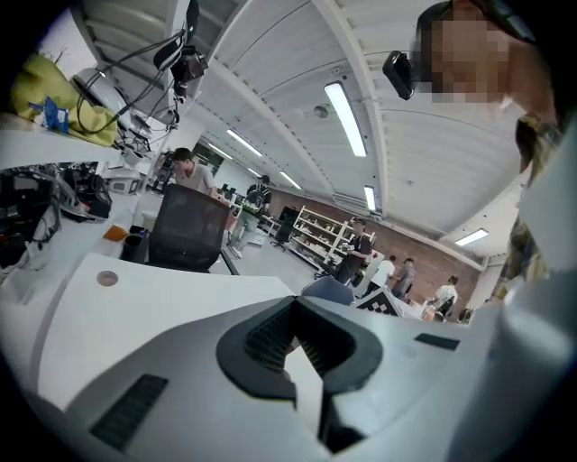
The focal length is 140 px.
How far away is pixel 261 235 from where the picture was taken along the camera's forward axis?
13.179 feet

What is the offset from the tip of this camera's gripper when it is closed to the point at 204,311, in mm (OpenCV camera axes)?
(-244, 167, 193)

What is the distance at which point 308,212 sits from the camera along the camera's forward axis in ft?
17.340

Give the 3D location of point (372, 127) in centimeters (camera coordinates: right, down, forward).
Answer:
(109.8, -138.5, 139.8)

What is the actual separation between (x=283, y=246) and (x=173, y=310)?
201.00 inches

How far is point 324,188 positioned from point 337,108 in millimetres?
3546

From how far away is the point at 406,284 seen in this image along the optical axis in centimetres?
259.4

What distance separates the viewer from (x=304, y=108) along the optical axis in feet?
6.158

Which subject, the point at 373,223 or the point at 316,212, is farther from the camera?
the point at 316,212

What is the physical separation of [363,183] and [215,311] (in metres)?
3.947

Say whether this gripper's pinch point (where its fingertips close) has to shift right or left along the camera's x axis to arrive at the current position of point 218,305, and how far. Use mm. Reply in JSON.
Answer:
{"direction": "left", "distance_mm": 228}

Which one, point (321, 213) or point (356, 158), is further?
point (321, 213)

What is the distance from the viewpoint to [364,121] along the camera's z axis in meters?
1.556

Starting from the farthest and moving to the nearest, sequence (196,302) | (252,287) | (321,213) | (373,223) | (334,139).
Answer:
(321,213) → (373,223) → (334,139) → (252,287) → (196,302)

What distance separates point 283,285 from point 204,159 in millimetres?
5902

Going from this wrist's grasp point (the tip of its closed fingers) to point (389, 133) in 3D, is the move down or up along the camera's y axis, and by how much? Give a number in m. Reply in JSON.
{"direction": "up", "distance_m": 1.501}

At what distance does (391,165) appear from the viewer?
6.824ft

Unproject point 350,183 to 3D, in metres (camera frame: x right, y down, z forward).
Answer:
(1.757, -1.401, 3.708)

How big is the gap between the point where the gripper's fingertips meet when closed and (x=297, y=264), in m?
4.251

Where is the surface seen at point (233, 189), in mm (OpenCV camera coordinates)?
(-2318, -1695, 5112)

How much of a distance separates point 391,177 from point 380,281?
2.701 meters

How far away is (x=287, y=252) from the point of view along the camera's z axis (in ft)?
16.574

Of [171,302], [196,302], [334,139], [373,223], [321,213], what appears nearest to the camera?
[171,302]

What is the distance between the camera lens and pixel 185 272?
1.298 feet

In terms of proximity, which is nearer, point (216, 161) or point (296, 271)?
point (296, 271)

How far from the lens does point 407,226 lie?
358.9 centimetres

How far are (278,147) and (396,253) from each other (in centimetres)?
492.6
